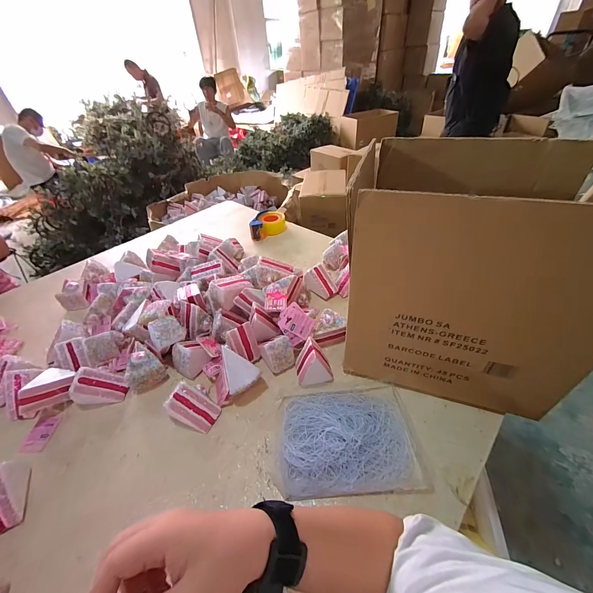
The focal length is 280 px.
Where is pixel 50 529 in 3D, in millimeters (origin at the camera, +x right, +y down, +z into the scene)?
(-338, 320, 385)

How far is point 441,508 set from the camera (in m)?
0.383

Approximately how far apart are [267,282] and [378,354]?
0.313 m

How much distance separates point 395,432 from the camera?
0.458m

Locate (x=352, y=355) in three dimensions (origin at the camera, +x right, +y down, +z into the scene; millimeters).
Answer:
(101, 107, 509)

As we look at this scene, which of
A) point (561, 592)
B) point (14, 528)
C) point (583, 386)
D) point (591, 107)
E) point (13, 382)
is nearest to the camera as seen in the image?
point (561, 592)

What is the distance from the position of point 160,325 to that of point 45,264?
2.365m

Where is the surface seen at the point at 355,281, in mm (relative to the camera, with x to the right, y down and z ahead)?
(87, -22, 416)

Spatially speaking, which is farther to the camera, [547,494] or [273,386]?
[547,494]

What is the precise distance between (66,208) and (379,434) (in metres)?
2.599

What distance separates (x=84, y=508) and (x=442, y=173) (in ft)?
2.600

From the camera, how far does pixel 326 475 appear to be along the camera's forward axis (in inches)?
16.16

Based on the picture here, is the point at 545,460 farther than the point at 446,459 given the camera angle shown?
Yes

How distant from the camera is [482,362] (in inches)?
16.53

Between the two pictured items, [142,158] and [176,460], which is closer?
[176,460]

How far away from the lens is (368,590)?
26.3cm

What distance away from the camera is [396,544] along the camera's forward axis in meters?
0.283

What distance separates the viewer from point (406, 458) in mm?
430

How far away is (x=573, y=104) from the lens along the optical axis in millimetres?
1792

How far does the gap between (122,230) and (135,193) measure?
334 millimetres

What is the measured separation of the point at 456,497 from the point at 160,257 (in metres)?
0.817

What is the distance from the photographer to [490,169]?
1.621 feet

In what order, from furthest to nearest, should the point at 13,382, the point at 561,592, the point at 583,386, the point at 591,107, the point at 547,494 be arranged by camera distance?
the point at 591,107 > the point at 583,386 > the point at 547,494 > the point at 13,382 > the point at 561,592
